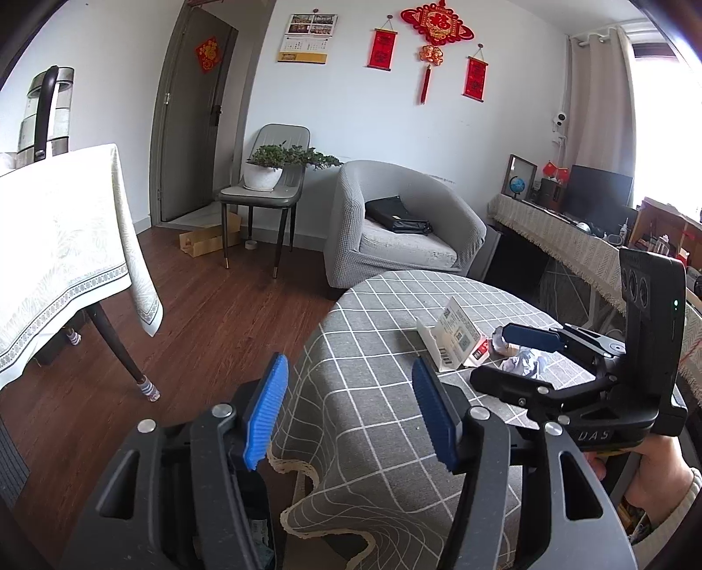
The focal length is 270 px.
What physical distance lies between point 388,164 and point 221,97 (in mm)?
1995

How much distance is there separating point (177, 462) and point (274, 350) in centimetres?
93.7

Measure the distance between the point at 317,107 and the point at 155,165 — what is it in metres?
1.390

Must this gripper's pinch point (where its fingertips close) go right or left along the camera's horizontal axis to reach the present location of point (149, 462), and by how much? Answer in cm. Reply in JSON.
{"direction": "left", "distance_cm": 5.8}

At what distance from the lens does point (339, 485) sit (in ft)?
0.563

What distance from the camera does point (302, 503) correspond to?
0.705 feet

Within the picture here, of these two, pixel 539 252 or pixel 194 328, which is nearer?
pixel 194 328

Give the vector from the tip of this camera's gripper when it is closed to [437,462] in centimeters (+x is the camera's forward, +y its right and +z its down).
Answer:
(4.2, 7.0, 10.1)

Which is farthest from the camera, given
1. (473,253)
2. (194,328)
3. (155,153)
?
(155,153)

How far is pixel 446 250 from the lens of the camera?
3.933ft

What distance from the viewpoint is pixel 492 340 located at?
32.1 cm

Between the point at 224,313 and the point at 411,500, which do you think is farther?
the point at 224,313

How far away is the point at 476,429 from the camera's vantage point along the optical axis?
0.071 m

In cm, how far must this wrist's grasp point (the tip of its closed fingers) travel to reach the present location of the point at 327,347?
14.6

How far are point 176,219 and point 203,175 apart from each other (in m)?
0.557

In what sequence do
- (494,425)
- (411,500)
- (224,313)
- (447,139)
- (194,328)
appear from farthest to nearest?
(447,139) → (224,313) → (194,328) → (411,500) → (494,425)

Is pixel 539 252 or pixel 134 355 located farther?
pixel 539 252

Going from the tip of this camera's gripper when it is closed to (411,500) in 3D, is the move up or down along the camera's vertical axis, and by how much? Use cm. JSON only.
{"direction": "down", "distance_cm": 11.2}

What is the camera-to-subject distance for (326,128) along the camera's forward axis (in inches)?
56.76

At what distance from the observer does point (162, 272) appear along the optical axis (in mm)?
1256

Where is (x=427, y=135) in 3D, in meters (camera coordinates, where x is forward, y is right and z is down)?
(1.424, 0.490, -0.963)

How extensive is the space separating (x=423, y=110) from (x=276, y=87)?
93.9 cm

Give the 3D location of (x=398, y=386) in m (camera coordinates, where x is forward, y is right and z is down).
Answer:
(0.243, 0.047, 0.092)

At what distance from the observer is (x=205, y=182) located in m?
2.335

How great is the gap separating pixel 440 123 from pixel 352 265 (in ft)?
3.638

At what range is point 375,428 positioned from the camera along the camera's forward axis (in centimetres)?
19.6

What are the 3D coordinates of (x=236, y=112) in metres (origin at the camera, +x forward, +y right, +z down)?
(2.094, -1.123, -1.786)
